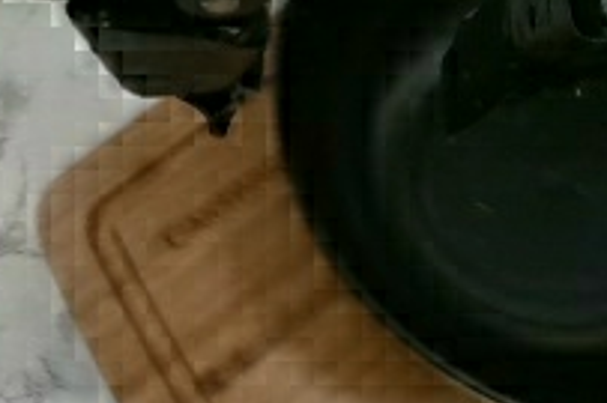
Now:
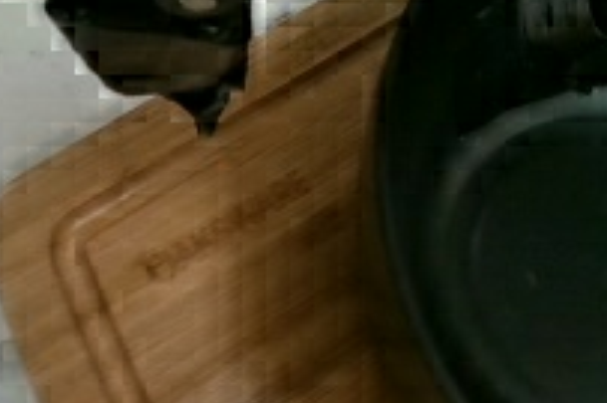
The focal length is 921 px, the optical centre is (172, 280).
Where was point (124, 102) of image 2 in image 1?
[143, 105]
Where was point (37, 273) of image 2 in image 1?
[82, 252]
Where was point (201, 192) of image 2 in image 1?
[203, 173]
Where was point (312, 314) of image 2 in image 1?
[306, 263]
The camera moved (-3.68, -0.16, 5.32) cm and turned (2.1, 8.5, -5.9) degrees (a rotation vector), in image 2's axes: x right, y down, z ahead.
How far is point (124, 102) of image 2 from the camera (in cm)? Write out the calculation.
Same point in image 1: (143, 105)
Lens distortion: small
With the camera's turn undone = (143, 105) rotated by (-2.1, -8.5, 5.9) degrees = (22, 128)
Shift in x = 22 - 124 = -102 px
Pixels from centre = 22 - 172 = -150 px
Depth = (focal length × move right - pixels from centre × move ahead) / shift = (921 × (-3.68) - (-150) × 5.32) / (-102) = (-3389.28 - (-798)) / (-102) = -2591.28 / (-102) = 25.4 cm
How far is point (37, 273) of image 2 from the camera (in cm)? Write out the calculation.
Same point in image 1: (82, 252)
Lens distortion: small
With the camera's turn undone = (82, 252) rotated by (-2.1, -8.5, 5.9) degrees = (-57, 269)
Shift in x = -57 - 37 = -94 px
Pixels from centre = -57 - 172 = -229 px
Depth = (focal length × move right - pixels from centre × move ahead) / shift = (921 × (-3.68) - (-229) × 5.32) / (-94) = (-3389.28 - (-1218.28)) / (-94) = -2171 / (-94) = 23.1 cm
